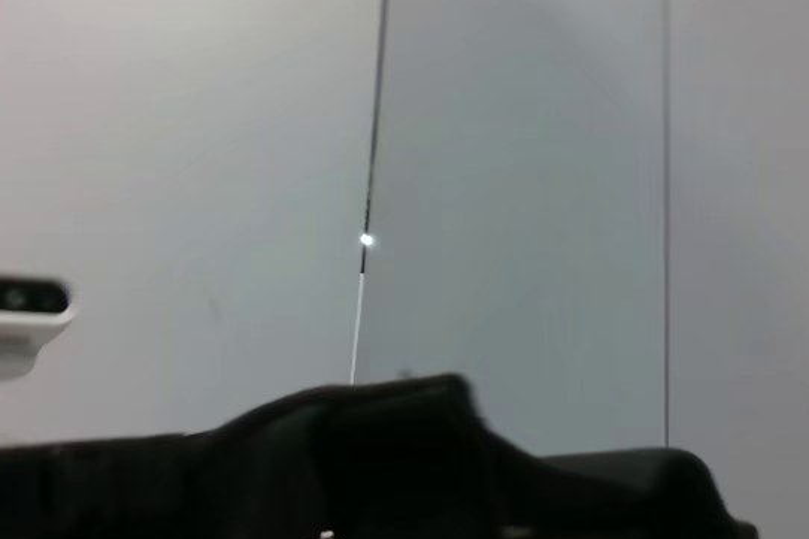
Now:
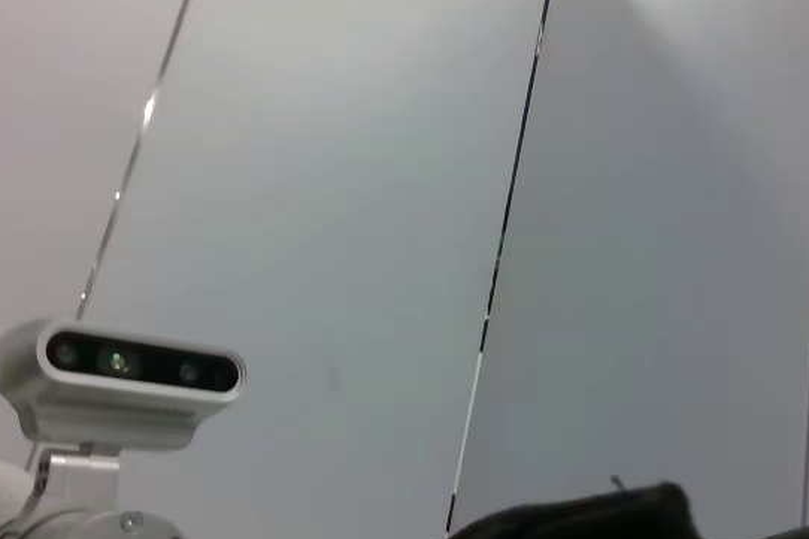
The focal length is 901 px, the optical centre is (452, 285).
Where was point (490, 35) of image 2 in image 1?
out of view
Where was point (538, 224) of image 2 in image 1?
[401, 142]
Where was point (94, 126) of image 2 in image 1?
out of view
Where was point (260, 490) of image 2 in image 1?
[132, 423]
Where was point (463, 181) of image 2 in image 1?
[323, 100]
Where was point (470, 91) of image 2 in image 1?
[325, 7]
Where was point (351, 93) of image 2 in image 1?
[197, 11]
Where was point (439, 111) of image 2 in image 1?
[293, 28]
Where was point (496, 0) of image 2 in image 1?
out of view
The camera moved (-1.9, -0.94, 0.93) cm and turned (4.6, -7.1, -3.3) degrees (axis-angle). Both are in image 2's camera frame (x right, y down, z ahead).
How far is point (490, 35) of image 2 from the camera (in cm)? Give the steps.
Match in image 1: out of view, so can't triangulate
Depth ≈ 102.9 cm
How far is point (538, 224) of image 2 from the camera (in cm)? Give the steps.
Match in image 1: (401, 142)
Lens distortion: small
Without the rotation = (401, 142) rotated by (-4.6, 7.1, 3.3) degrees = (519, 216)
Disparity in x = 519 − 538 = -19 px
Pixels from centre = 519 − 452 = 67 px
Depth = (focal length × move right − pixels from centre × move ahead) ÷ disparity = (901 × (-1.9) − 67 × 0.93) ÷ (-19) = (-1711.9 − 62.31) ÷ (-19) = -1774.21 ÷ (-19) = 93.4 cm
